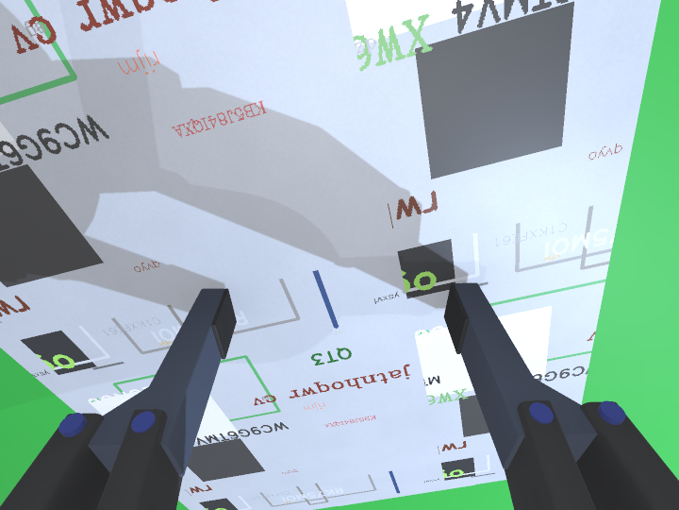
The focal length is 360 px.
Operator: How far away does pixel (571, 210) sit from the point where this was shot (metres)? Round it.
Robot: 0.11
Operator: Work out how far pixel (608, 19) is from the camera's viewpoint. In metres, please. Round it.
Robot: 0.08
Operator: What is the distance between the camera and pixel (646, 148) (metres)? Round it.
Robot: 0.10
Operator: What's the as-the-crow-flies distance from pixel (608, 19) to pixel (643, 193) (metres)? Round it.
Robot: 0.05
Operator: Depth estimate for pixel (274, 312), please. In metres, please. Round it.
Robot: 0.12
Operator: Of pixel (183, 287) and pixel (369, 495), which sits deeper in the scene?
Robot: pixel (369, 495)
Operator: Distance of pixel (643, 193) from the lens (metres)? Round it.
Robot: 0.10
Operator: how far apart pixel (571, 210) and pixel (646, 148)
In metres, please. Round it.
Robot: 0.02
